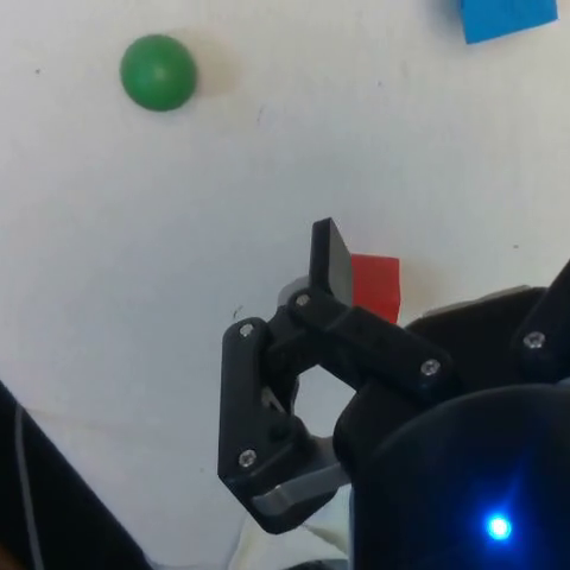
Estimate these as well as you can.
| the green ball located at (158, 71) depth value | 41 cm |
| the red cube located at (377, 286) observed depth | 51 cm |
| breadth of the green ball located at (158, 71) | 4 cm |
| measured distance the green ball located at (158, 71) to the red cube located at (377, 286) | 20 cm |
